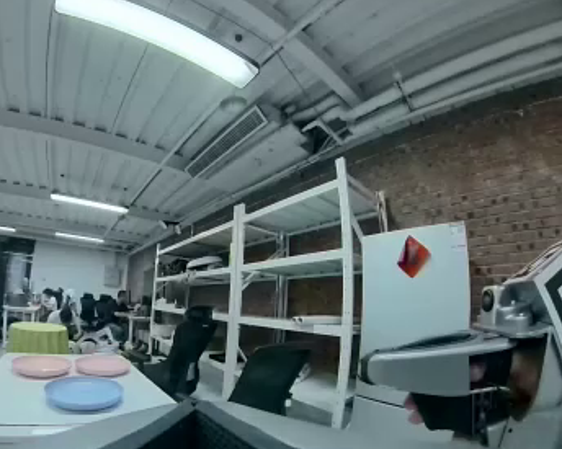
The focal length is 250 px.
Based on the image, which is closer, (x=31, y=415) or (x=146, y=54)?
(x=31, y=415)

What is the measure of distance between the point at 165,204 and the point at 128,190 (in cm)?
82.2

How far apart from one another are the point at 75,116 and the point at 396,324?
320.0 centimetres

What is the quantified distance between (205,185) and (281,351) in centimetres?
320.5

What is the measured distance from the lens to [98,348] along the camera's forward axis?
2.384 meters

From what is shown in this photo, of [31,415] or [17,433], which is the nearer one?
[17,433]

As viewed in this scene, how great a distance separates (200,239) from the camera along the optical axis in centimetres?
268.5

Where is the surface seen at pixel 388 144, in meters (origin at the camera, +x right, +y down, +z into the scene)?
(0.915, -0.680, 2.172)

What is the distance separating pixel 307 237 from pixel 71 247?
5582 millimetres

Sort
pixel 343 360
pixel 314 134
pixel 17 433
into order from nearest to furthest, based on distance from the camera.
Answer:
pixel 17 433
pixel 343 360
pixel 314 134

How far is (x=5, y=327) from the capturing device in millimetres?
2181

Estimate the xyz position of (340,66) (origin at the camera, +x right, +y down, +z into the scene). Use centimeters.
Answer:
(50.8, -120.5, 188.1)

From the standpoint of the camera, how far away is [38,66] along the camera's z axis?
1.297 meters

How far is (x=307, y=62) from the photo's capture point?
1.692m

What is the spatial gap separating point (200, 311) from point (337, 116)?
1908mm

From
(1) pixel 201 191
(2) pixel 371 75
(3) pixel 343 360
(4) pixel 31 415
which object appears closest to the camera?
(4) pixel 31 415

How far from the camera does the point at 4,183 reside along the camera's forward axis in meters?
2.525

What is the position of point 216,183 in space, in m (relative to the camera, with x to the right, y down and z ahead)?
(-0.778, -0.528, 3.057)

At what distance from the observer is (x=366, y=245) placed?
143.9 centimetres

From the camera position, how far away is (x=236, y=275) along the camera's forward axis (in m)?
2.035

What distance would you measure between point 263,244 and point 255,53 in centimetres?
187.3

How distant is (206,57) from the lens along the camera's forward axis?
1359 millimetres

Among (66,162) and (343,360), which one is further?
(66,162)
